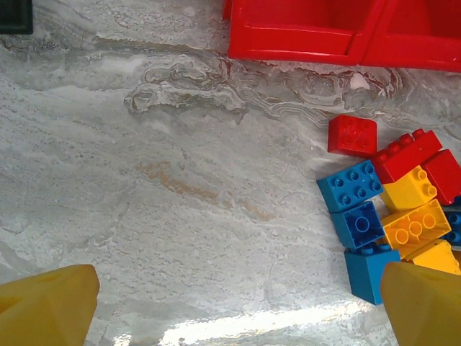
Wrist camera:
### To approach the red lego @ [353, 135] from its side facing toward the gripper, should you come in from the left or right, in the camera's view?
left

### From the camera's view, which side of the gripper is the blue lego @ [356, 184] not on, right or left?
left

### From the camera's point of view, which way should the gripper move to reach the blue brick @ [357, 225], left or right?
right

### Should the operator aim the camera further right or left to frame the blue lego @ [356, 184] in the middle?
right

